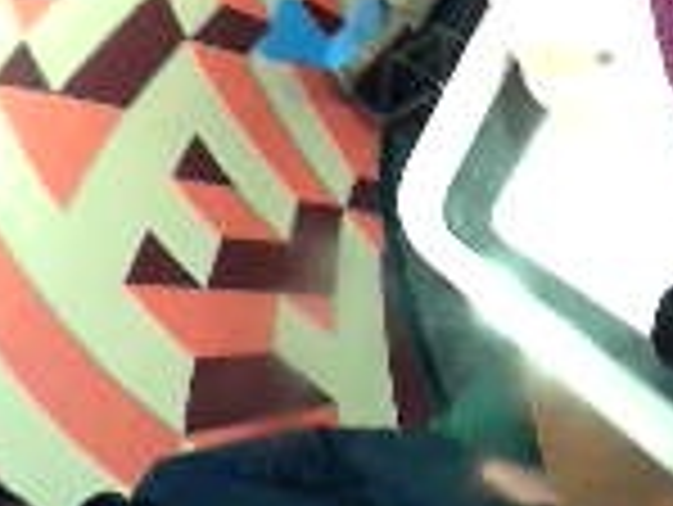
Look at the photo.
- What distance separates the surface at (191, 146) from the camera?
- ~1.43 m.
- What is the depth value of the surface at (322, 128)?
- ~1.99 m.
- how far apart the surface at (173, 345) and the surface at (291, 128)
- ~1.25 m.
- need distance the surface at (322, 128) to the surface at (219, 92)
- ~0.65 m.
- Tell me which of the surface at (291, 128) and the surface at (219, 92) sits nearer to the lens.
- The surface at (219, 92).
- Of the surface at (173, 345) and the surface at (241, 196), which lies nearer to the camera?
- The surface at (173, 345).
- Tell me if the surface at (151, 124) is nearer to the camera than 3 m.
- Yes.
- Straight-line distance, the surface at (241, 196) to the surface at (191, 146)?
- ~0.31 m.
